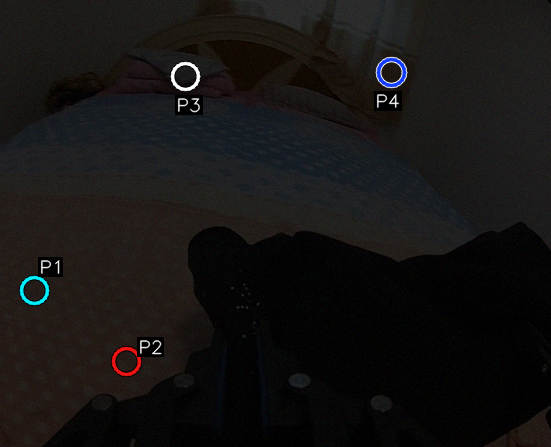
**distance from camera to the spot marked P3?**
103.6cm.

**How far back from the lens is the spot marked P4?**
149.9cm.

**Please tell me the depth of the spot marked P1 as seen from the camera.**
17.9cm.

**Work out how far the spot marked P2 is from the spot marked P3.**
120.3cm.

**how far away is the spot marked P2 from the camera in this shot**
16.6cm.

